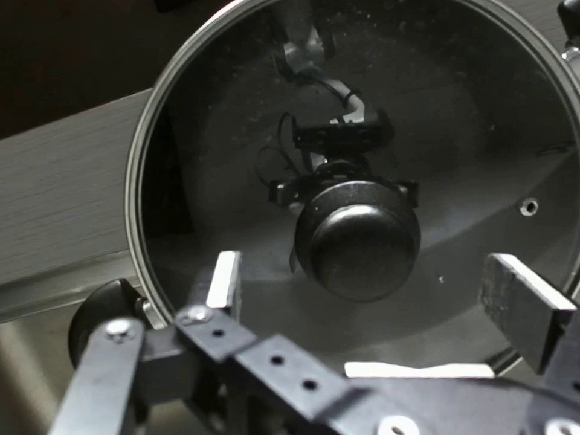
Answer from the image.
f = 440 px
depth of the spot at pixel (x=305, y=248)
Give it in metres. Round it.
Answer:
0.20
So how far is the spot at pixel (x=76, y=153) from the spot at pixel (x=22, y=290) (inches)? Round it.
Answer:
6
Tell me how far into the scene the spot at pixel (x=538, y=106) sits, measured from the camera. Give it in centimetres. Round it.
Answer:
24
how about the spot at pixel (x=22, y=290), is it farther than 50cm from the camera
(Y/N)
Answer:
N
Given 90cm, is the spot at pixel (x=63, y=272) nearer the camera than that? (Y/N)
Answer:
Y
